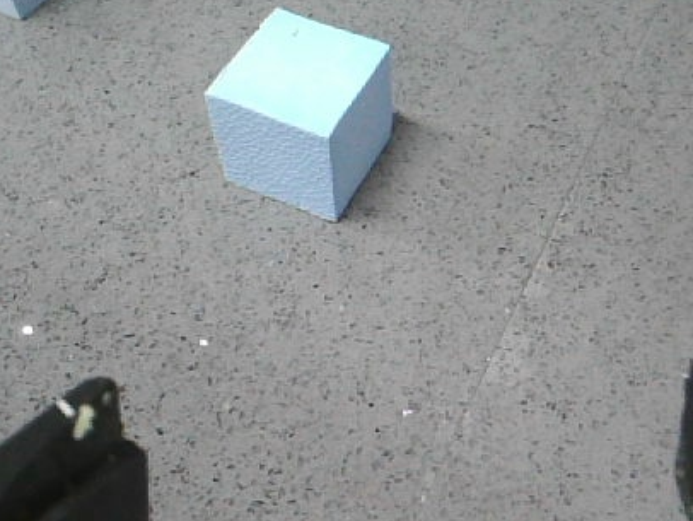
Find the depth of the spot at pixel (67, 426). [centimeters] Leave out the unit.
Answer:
10.1
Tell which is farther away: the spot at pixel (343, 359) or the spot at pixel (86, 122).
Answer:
spot at pixel (86, 122)
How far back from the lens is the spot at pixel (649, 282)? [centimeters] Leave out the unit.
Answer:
36.0
